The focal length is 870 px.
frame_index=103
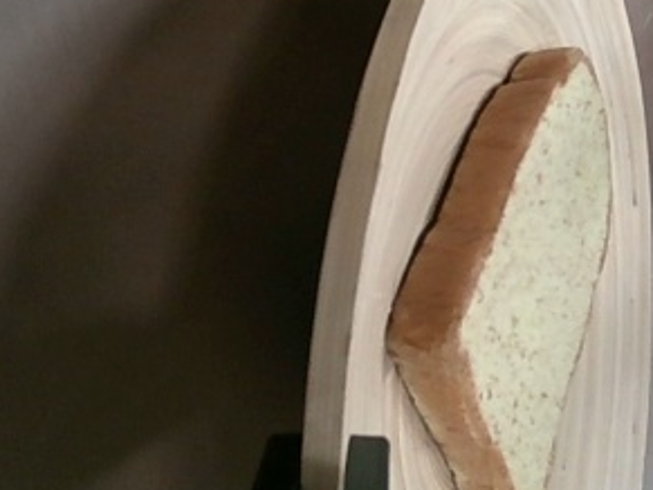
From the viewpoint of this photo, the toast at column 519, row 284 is 235 millimetres away.
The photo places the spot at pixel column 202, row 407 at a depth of 218 millimetres.
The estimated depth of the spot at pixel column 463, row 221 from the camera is 222 millimetres.
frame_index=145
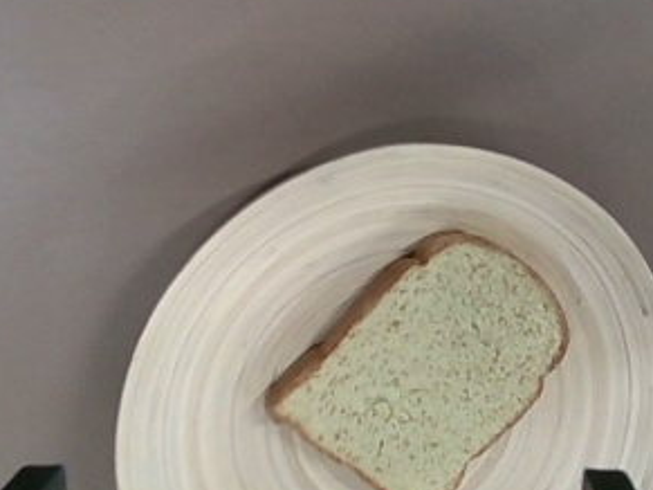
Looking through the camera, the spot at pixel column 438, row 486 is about 483 millimetres away.
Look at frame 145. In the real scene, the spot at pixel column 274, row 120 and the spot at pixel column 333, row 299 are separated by 100 millimetres, point to point.
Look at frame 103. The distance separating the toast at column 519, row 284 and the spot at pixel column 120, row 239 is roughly 108 millimetres.
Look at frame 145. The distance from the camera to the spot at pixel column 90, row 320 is 459 millimetres.
